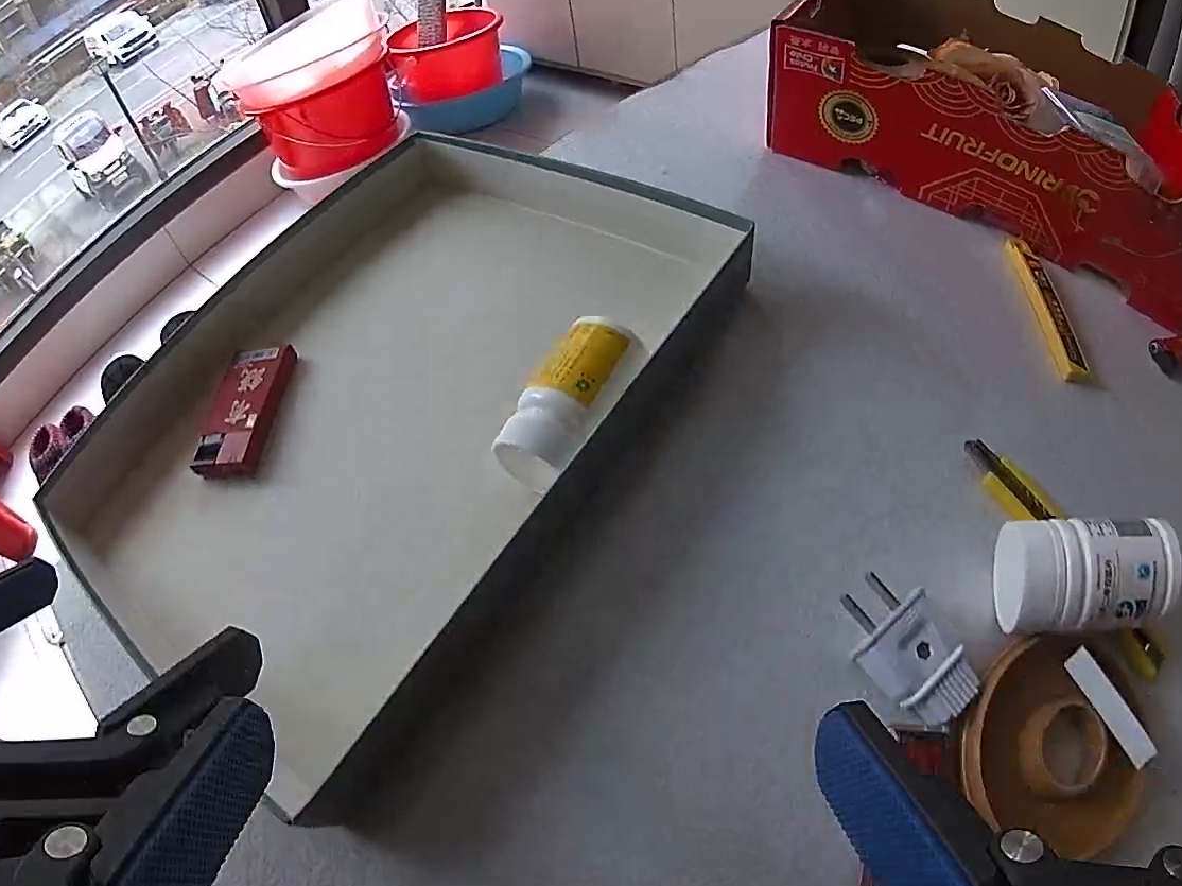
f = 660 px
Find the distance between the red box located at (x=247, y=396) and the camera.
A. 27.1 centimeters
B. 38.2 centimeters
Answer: A
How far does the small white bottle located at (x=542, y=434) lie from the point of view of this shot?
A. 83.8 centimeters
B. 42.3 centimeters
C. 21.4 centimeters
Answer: C
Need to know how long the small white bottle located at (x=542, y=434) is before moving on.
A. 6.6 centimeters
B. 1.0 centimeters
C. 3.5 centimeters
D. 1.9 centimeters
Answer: A
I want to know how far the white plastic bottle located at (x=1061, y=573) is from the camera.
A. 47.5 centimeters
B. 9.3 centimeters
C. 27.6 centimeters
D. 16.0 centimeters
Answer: D
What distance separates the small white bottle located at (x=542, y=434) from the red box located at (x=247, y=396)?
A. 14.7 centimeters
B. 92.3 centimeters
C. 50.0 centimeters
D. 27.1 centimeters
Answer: A
